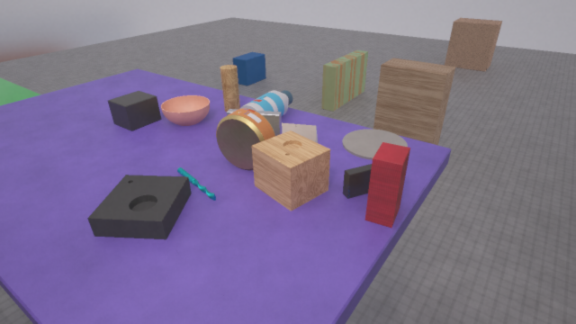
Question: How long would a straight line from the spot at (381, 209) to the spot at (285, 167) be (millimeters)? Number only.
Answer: 117

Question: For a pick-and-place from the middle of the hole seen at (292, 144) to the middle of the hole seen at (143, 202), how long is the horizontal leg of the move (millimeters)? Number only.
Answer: 187

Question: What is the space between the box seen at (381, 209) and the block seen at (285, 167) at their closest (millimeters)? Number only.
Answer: 61

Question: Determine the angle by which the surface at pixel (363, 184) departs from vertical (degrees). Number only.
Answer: 0

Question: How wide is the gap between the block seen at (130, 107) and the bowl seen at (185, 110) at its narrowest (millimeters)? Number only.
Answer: 10

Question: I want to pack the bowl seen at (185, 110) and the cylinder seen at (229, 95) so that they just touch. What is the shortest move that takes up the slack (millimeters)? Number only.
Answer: 33

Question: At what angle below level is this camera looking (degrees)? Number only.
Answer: 30

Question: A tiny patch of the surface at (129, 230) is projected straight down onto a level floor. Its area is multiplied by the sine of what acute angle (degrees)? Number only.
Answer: 0

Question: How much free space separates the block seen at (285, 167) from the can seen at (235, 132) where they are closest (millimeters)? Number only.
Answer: 6

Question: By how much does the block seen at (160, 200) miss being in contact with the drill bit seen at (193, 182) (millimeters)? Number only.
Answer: 10

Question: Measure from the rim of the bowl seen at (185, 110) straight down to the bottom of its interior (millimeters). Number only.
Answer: 28

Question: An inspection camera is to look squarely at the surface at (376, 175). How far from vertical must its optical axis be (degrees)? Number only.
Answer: 90

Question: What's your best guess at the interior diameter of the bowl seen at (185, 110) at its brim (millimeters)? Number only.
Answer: 85

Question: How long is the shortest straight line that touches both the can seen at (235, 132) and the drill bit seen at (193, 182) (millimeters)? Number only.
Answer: 54

